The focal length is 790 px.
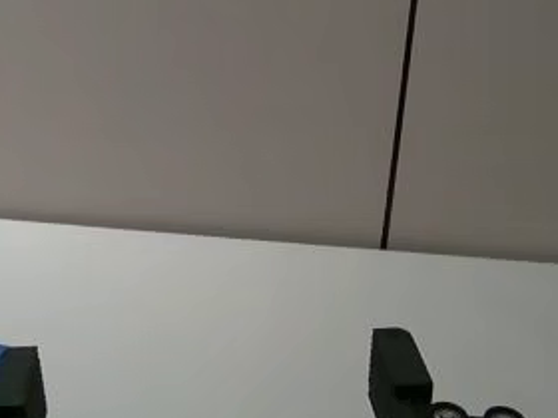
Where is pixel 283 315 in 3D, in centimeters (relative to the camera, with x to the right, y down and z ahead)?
(0.2, 6.3, 47.3)

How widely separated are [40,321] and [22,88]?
0.162 metres

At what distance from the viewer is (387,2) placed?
47.7 centimetres

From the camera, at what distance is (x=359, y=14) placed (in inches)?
18.93

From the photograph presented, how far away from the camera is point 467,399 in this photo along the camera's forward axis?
0.422 m

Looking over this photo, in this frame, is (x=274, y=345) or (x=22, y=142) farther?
(x=22, y=142)

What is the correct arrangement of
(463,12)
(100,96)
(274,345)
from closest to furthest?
(274,345) < (463,12) < (100,96)

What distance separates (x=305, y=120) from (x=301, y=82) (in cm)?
2.6

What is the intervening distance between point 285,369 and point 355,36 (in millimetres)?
206

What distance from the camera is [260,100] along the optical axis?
1.678 ft

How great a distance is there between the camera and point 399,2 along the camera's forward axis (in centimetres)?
47.7

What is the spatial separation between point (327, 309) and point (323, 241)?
0.089 m

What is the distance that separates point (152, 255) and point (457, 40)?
23.7 centimetres

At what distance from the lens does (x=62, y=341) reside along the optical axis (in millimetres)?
437

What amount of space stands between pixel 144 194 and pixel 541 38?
0.902 feet

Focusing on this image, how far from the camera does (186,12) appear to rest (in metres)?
0.483

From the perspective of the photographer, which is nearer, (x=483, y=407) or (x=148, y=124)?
(x=483, y=407)

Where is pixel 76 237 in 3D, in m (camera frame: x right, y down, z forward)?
(-0.140, 0.020, 0.535)

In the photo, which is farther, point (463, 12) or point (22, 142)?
point (22, 142)

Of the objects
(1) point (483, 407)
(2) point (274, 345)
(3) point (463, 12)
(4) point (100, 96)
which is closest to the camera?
(1) point (483, 407)

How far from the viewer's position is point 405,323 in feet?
1.557

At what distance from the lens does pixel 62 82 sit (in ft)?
1.667

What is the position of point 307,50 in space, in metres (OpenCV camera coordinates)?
(0.017, -0.100, 0.493)
